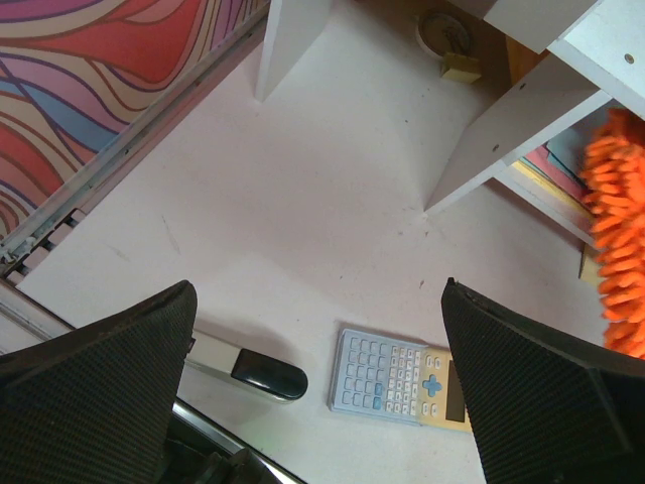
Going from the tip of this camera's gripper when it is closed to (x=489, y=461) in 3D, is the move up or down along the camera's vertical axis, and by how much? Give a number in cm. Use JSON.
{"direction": "down", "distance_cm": 4.2}

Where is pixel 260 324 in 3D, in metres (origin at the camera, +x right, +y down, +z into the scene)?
(-0.062, 0.082, 0.395)

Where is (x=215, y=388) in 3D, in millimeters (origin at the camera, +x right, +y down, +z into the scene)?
(-100, 137, 367)

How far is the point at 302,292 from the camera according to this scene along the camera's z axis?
41.6 cm

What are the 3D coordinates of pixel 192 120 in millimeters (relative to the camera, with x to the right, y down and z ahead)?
(-145, -135, 440)

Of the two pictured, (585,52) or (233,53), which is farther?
(233,53)

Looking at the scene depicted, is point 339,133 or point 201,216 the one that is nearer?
point 201,216

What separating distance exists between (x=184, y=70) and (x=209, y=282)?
0.941 feet

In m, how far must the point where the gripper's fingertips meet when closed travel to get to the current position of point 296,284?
0.270

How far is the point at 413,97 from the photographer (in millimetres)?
538

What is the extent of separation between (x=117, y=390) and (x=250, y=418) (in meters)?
0.305

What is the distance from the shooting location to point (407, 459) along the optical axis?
394 mm

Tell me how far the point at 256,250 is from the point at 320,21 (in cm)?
29.9

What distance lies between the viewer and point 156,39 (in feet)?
1.367

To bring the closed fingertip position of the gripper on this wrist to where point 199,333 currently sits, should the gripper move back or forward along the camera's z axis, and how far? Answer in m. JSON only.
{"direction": "forward", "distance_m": 0.190}

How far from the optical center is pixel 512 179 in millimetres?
376

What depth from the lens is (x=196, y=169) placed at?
0.424 m

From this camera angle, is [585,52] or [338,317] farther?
[338,317]

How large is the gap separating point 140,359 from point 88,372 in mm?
23

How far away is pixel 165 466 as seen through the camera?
32.9 cm

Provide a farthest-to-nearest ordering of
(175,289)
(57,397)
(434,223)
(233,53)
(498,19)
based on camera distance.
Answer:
(233,53)
(434,223)
(498,19)
(175,289)
(57,397)

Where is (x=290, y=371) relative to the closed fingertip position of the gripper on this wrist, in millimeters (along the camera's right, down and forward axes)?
(-26, 94, 191)

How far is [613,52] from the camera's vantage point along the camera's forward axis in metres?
0.264

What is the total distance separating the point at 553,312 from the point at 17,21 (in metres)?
0.602

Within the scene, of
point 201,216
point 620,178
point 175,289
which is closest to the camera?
point 175,289

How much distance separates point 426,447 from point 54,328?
1.224ft

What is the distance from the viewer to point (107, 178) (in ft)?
1.453
